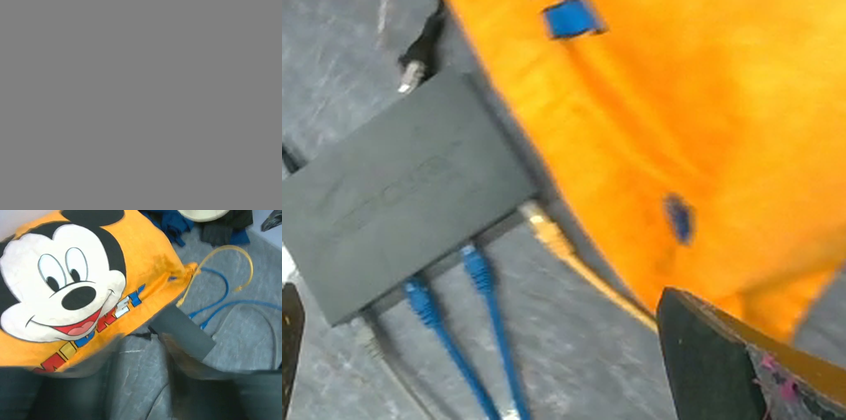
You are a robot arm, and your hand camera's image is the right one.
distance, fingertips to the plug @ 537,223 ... 26.0 cm
